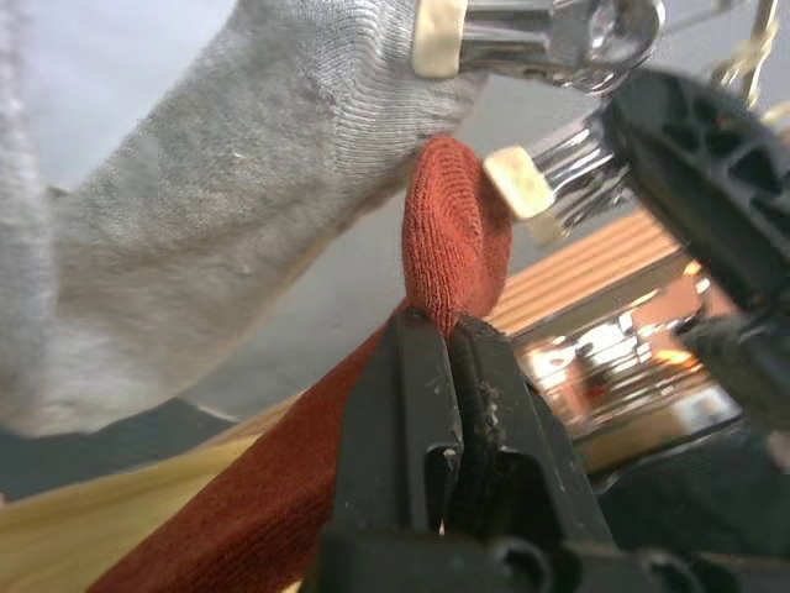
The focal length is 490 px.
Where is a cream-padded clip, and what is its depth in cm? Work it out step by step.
Position in the image: (440, 31)
Opposite edges: (414, 35), (460, 40)
Size in the image = √((460 - 414)² + (40 - 35)²) = 46 px
Physical size ≈ 1.1 cm
Distance from the camera = focal length × physical size / size in the image = 490 × 1.1 / 46 = 11.7 cm
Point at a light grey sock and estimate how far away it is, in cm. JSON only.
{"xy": [300, 116], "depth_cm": 12.1}
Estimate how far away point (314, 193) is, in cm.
13.7
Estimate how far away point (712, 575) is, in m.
0.055
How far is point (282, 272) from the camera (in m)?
0.170
